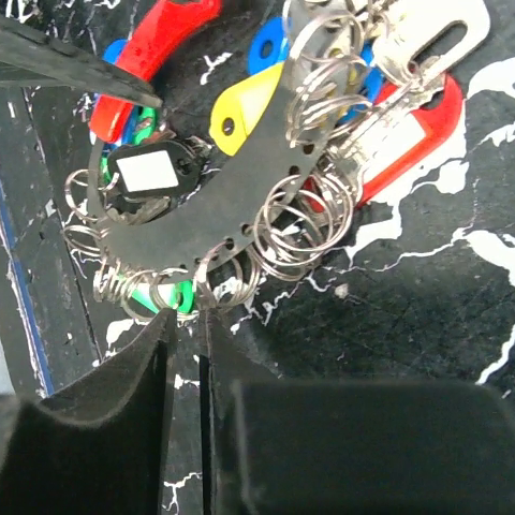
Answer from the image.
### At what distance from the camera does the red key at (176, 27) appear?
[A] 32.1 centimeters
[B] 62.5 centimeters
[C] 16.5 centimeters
C

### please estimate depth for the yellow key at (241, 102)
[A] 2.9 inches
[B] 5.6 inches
B

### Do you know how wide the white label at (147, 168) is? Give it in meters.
0.014 meters

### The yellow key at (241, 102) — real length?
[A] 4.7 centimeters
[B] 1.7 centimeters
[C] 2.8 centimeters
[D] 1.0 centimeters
C

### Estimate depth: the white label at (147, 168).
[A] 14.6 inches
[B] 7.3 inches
B

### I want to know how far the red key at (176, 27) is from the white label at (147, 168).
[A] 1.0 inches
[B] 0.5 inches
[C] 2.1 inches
C

